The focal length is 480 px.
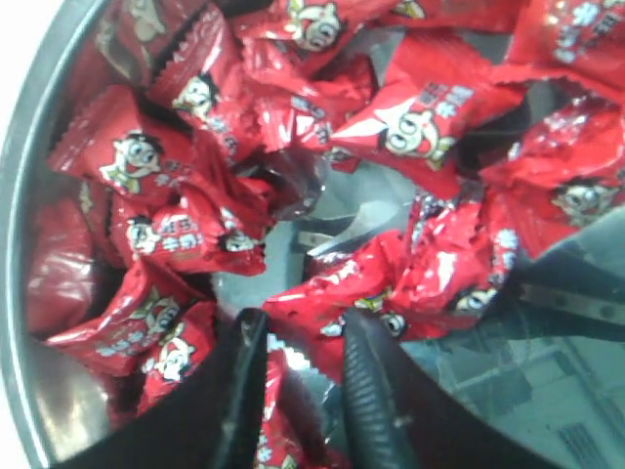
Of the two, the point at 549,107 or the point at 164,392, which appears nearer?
the point at 549,107

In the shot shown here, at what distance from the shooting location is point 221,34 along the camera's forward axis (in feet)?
0.368

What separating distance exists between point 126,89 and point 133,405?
97 millimetres

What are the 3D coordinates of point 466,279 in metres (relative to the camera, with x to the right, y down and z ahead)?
(0.034, 0.015, 0.107)

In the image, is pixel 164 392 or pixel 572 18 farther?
pixel 164 392

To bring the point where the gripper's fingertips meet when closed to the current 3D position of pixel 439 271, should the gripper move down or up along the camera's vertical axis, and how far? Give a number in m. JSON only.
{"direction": "up", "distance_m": 0.019}

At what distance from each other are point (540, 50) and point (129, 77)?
3.60 inches

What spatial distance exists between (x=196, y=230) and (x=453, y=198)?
6.5 centimetres

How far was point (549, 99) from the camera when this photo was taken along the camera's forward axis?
0.107 meters

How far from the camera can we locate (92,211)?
0.139 meters

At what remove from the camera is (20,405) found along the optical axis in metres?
0.129

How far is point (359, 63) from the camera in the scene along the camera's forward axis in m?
0.117

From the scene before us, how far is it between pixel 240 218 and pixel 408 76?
48mm

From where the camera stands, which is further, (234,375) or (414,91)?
(414,91)

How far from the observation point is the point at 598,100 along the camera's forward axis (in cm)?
10.0

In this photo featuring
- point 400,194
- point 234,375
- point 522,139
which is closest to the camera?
point 234,375

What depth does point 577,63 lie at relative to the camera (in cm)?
9.2

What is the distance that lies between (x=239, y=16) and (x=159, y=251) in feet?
0.207

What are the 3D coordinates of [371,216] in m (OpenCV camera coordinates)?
(0.017, 0.001, 0.132)

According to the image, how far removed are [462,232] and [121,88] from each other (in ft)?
0.280

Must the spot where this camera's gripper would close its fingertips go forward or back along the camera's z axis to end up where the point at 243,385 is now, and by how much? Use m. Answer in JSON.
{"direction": "back", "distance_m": 0.034}

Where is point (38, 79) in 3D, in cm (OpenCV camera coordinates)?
(-6.0, -3.0, 10.7)

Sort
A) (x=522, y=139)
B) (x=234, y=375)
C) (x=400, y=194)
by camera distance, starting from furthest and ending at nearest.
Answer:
(x=400, y=194) > (x=522, y=139) > (x=234, y=375)

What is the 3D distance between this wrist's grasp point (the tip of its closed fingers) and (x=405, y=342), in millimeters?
29

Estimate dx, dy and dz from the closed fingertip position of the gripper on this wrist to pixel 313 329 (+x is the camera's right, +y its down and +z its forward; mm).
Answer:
(1, -2, 4)

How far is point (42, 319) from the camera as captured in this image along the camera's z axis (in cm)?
13.2

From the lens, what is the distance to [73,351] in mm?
130
